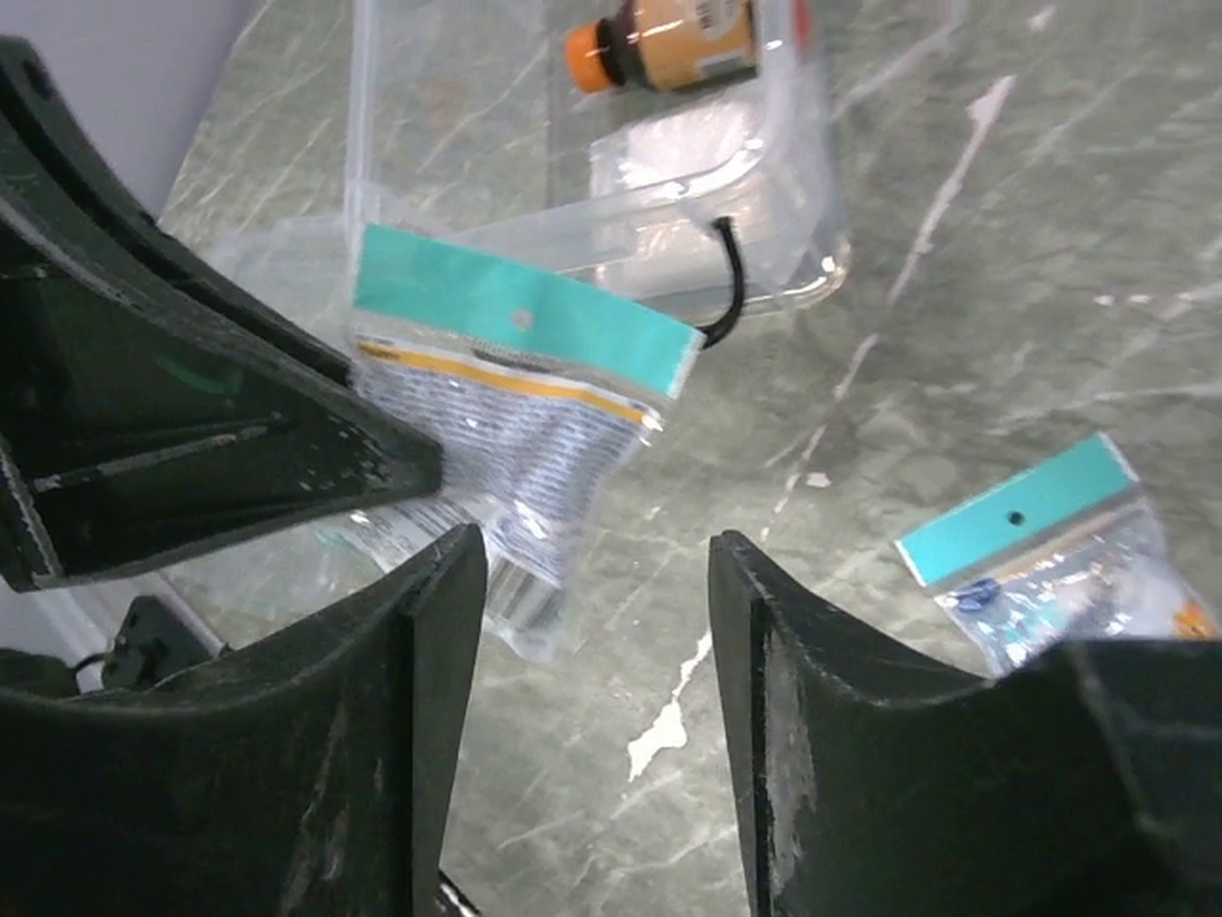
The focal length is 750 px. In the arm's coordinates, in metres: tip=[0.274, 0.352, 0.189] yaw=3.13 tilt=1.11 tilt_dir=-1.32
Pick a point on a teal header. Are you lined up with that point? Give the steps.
Teal header: at (526, 312)
Where the gripper would land if lowered vertically: (817, 559)
Gap right in the picture ~ -0.023 m
Gap up in the picture ~ 0.052 m
Picture right, in the arm's axes = (cos(yaw), sin(yaw)) = (cos(3.13), sin(3.13)) = (-1.000, 0.012)
Picture up, in the arm's axes = (-sin(yaw), cos(yaw)) = (-0.012, -1.000)
Move = gap right * picture right + gap up * picture up = -0.023 * (-1.000, 0.012) + 0.052 * (-0.012, -1.000) = (0.022, -0.052) m
New position = tip + move = (0.274, 0.352) + (0.022, -0.052) = (0.296, 0.300) m
Length of the move = sqrt(0.022**2 + (-0.052)**2) = 0.056 m
Lined up (within 0.02 m)? 0.056 >= 0.02, so no
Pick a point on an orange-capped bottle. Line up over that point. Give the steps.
Orange-capped bottle: at (669, 39)
Where the gripper would land if lowered vertically: (817, 559)
Gap right in the picture ~ -0.044 m
Gap up in the picture ~ 0.219 m
Picture right, in the arm's axes = (cos(yaw), sin(yaw)) = (cos(3.13), sin(3.13)) = (-1.000, 0.012)
Picture up, in the arm's axes = (-sin(yaw), cos(yaw)) = (-0.012, -1.000)
Move = gap right * picture right + gap up * picture up = -0.044 * (-1.000, 0.012) + 0.219 * (-0.012, -1.000) = (0.041, -0.220) m
New position = tip + move = (0.274, 0.352) + (0.041, -0.220) = (0.315, 0.132) m
Length of the move = sqrt(0.041**2 + (-0.220)**2) = 0.224 m
Lined up to begin with (within 0.02 m)? 0.224 >= 0.02, so no
